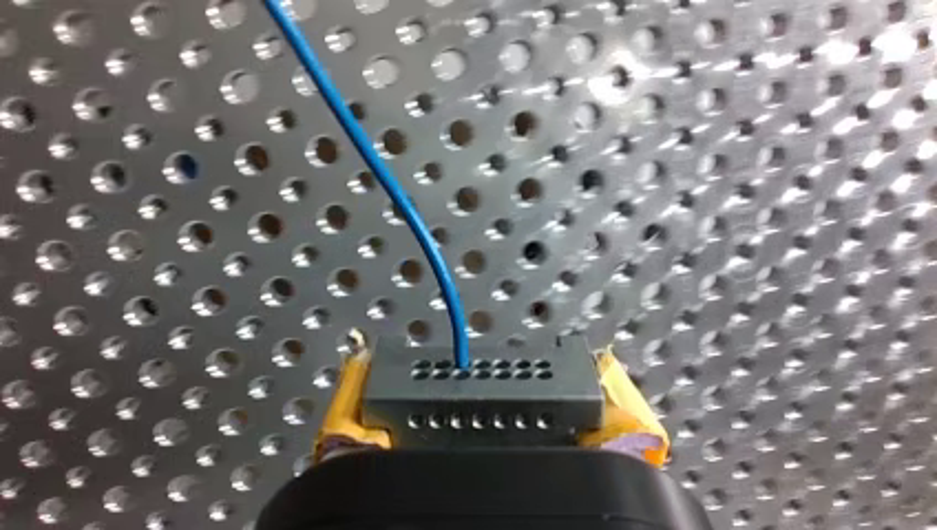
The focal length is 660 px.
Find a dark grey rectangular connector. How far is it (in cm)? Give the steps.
Location: (522, 400)
Edges: (365, 393), (602, 393)
Apparent size = 602 − 365 = 237 px
Physical size ≈ 4.3 cm
Depth = focal length × physical size / apparent size = 660 × 4.3 / 237 = 12.0 cm
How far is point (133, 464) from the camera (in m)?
0.21
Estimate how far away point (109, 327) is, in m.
0.20
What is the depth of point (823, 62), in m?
0.21
